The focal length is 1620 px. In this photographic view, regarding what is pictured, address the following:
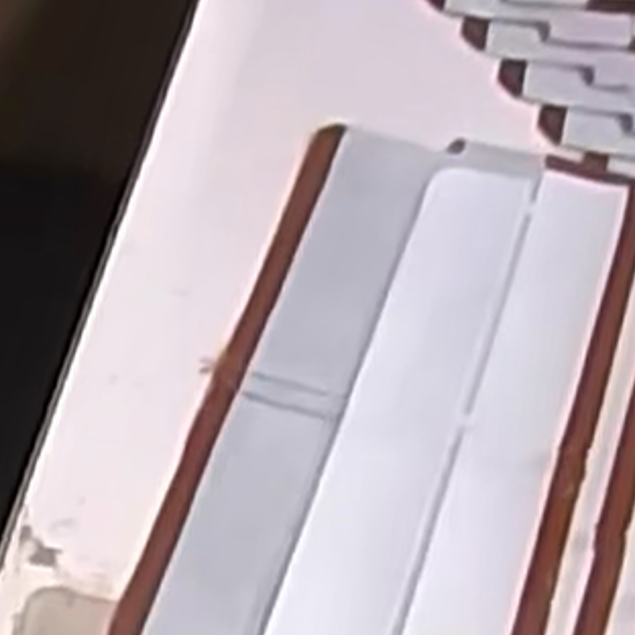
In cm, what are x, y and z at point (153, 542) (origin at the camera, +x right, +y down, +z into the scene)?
(-5.2, 7.1, 51.2)

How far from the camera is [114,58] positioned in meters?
1.652

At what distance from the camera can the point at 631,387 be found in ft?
1.756

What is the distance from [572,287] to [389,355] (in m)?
0.067

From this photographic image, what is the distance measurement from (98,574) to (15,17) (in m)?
1.223

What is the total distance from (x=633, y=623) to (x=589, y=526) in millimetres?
33

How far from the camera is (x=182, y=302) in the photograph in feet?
1.844

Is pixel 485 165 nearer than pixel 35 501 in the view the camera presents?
No

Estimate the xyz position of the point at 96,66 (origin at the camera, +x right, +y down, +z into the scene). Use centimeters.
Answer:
(-23.0, -26.1, 167.3)

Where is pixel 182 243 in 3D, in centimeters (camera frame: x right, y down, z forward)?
(-4.8, -2.6, 57.2)

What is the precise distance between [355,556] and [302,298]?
101 millimetres

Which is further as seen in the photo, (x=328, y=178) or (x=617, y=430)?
(x=328, y=178)

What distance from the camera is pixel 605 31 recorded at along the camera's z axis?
0.623 metres

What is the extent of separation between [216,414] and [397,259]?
0.287 feet

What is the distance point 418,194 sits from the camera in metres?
0.593

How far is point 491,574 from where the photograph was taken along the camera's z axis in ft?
1.608

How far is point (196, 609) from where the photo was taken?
19.51 inches

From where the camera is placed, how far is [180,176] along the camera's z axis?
58.6 cm

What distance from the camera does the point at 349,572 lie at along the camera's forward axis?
49.8cm

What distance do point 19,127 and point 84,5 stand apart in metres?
0.265
